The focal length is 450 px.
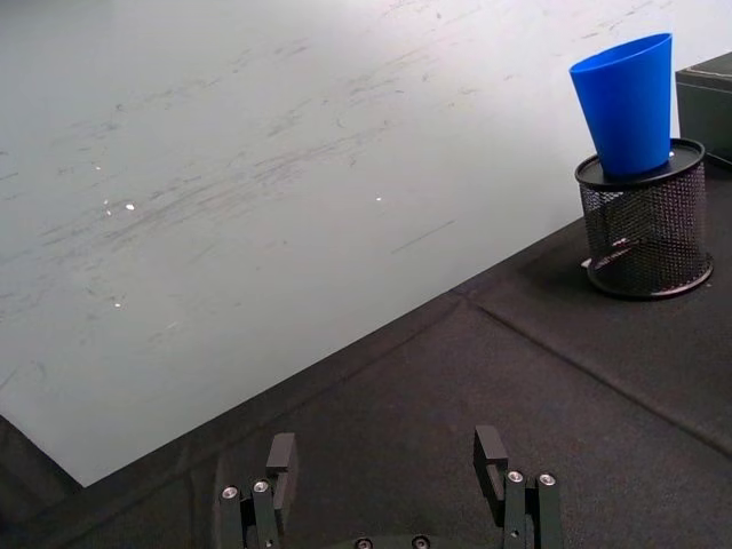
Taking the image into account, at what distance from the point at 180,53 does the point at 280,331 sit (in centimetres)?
41.6

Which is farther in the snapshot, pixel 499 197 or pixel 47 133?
pixel 499 197

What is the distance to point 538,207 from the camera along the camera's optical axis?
797mm

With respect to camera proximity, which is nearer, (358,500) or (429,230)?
(358,500)

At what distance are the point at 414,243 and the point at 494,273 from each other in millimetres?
292

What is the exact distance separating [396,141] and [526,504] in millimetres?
601

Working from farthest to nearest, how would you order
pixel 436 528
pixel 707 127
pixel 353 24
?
1. pixel 353 24
2. pixel 707 127
3. pixel 436 528

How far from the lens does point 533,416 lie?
29.1 cm

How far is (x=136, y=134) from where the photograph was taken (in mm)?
576

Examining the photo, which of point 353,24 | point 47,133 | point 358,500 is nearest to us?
point 358,500

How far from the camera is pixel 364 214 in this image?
0.702 m

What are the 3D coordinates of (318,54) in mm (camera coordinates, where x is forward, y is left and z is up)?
(610, 67, 290)

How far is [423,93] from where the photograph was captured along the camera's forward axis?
669mm

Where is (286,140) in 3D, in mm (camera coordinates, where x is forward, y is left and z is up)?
(633, 115, 180)

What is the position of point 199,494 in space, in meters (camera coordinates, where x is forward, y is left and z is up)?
(0.345, 0.130, -0.175)

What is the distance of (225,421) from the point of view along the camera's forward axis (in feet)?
1.356

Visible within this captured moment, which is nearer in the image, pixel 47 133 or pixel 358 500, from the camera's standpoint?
pixel 358 500

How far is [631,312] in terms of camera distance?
1.111 feet

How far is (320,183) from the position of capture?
666mm

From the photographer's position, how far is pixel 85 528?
0.359m

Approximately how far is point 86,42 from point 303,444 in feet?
1.731

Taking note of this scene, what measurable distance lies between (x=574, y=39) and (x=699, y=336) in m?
0.597

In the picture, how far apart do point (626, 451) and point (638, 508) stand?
0.034 m
